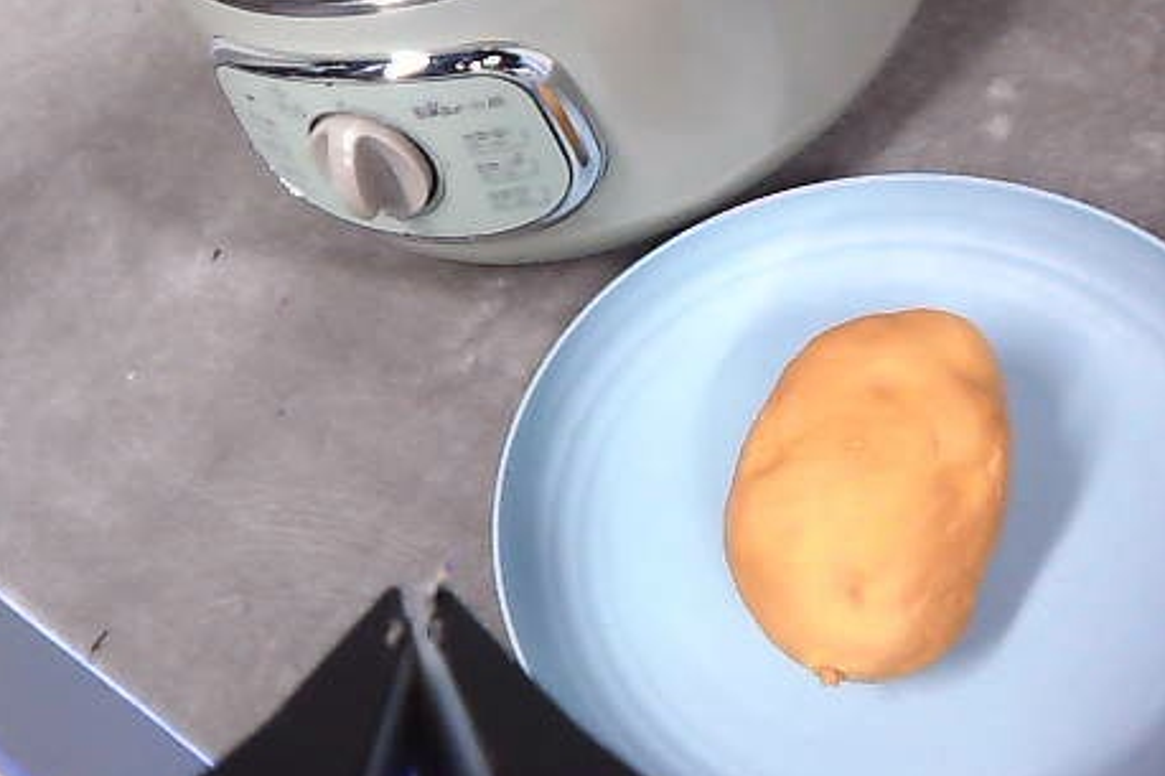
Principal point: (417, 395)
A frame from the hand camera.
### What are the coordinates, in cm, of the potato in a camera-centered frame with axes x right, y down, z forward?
(10.2, 2.1, 26.1)

